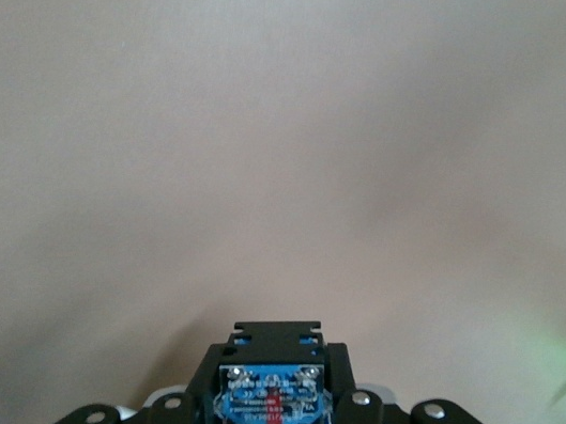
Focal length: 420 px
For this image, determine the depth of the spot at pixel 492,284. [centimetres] 44.0
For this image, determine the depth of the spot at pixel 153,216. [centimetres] 34.4
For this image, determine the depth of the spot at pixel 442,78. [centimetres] 37.2
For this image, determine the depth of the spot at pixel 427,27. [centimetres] 35.7
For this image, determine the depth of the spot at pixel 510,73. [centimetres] 38.6
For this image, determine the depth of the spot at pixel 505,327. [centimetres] 45.9
